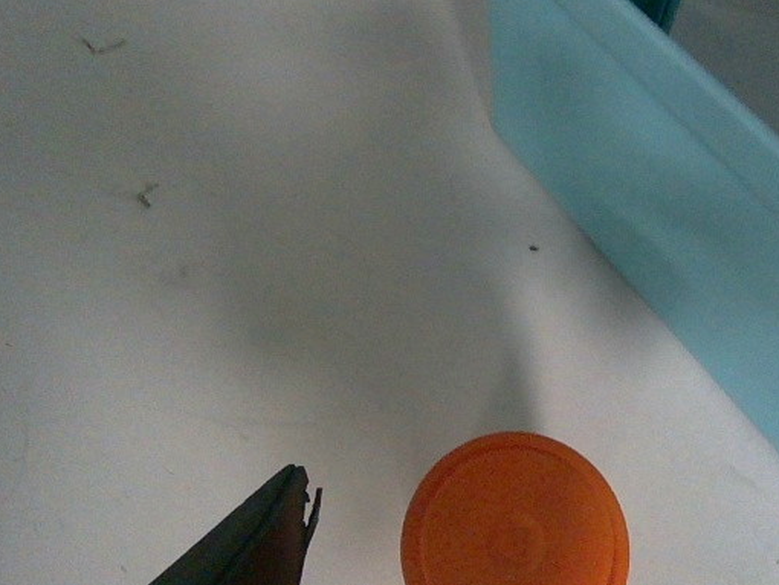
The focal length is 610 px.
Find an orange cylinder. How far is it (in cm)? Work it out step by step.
Pixel: (517, 547)
Edge pixels: (400, 552), (628, 552)
Apparent size = 628 - 400 = 228 px
Real size ~ 4.4 cm
Depth = focal length * real size / apparent size = 610 * 4.4 / 228 = 11.8 cm
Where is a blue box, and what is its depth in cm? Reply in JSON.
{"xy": [724, 265], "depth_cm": 17.6}
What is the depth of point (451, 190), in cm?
24.4
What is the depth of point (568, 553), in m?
0.117
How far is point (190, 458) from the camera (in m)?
0.196
